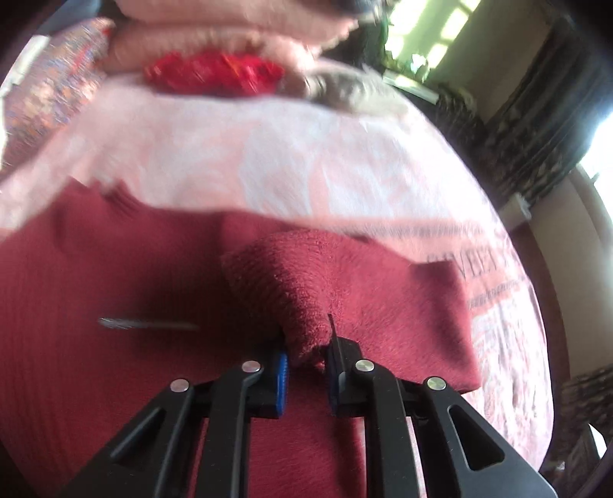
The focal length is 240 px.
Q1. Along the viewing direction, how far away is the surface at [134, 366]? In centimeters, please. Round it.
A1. 13cm

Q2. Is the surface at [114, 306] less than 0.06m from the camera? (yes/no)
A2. no

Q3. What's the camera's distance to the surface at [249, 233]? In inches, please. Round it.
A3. 8in

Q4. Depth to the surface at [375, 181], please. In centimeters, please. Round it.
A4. 30cm

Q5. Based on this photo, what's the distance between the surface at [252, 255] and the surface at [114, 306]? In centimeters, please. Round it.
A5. 13cm

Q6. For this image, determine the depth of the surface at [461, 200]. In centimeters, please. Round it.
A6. 36cm

